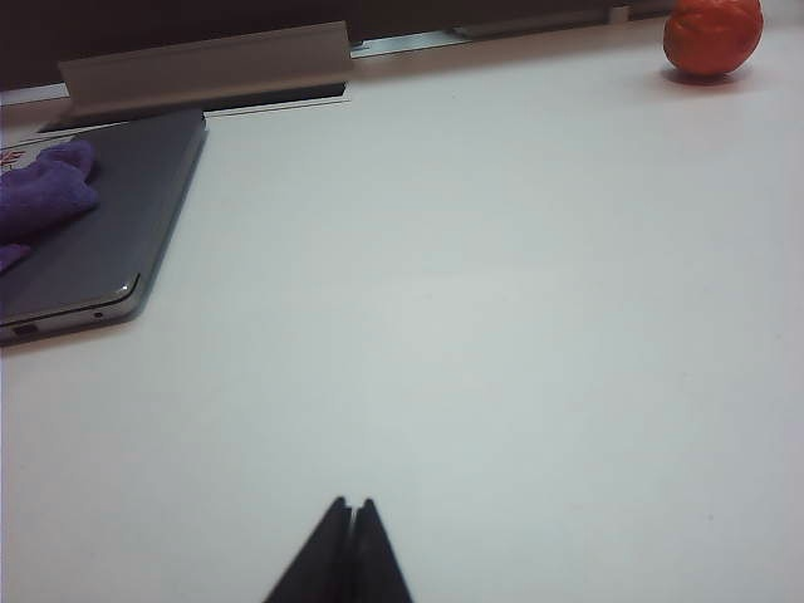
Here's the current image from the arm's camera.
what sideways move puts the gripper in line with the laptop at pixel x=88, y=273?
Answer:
Just about 198 millimetres left.
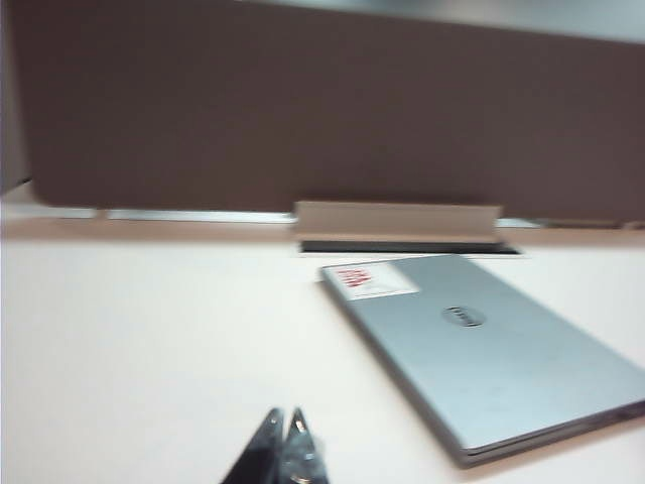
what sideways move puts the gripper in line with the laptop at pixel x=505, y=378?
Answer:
Just about 163 millimetres right.
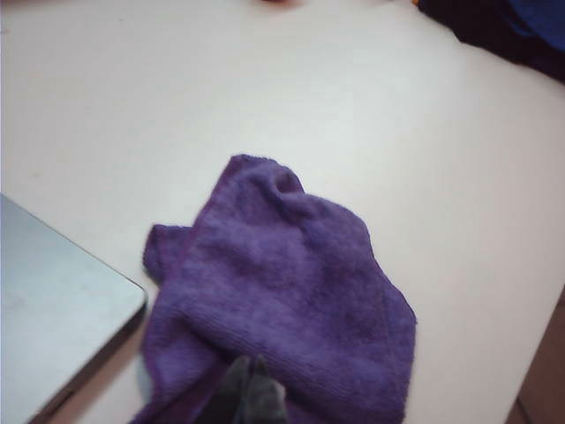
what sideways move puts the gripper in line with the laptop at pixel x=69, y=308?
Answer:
Just about 111 millimetres left.
